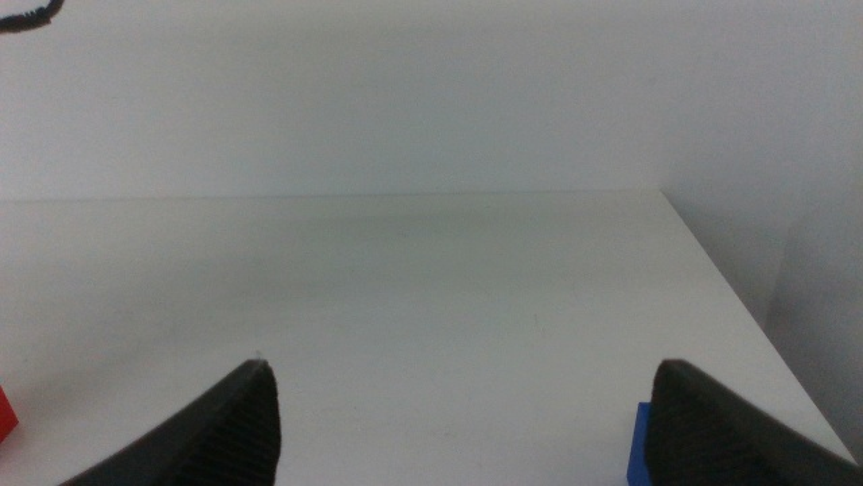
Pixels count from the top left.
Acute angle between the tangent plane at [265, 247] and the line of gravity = 90°
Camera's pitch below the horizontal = 28°
